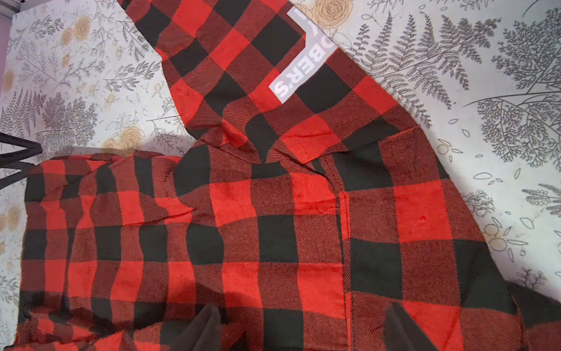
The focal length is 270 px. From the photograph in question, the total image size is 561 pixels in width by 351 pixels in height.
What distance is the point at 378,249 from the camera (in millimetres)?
207

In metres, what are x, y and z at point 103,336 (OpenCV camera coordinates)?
(-0.191, 0.164, 0.323)

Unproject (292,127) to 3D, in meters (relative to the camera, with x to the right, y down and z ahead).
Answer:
(0.012, -0.042, 0.250)

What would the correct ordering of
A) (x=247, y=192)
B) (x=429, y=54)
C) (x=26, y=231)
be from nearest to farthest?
(x=429, y=54) < (x=247, y=192) < (x=26, y=231)

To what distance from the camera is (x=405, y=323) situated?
80mm

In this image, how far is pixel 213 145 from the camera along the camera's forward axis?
289 millimetres

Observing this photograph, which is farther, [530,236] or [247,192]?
[247,192]

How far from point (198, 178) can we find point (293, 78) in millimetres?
135

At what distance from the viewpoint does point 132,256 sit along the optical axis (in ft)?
1.120

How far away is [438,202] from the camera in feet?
0.626

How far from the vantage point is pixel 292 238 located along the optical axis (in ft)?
0.813

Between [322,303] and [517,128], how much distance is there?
7.57 inches

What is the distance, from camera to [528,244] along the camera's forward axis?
0.175 metres

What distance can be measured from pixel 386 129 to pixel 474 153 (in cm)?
6.5

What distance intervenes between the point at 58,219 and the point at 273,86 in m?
0.353

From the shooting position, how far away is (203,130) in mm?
304

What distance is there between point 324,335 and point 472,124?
0.194 meters

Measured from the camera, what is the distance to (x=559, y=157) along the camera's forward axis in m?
0.169

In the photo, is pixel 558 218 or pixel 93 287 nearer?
pixel 558 218

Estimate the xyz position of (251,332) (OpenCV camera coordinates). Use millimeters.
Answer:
(-25, 133, 260)

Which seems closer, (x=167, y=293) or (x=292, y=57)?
(x=292, y=57)

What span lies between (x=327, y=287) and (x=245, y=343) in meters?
0.095

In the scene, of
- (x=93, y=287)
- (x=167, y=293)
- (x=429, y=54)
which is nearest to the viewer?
(x=429, y=54)
